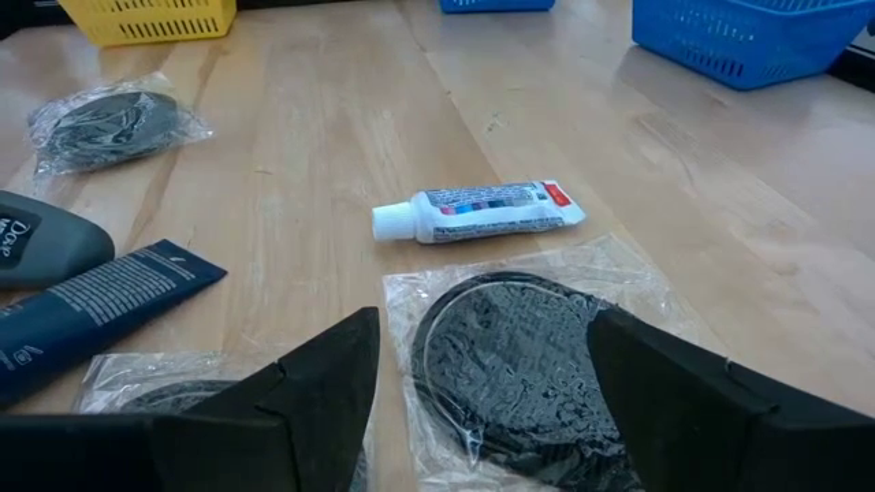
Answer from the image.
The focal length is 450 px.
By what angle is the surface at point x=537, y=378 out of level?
7 degrees
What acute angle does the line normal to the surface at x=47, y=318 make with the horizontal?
73 degrees
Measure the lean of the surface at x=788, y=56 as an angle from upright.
10 degrees
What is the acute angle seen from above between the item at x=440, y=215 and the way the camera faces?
74 degrees
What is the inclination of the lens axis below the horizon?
42 degrees
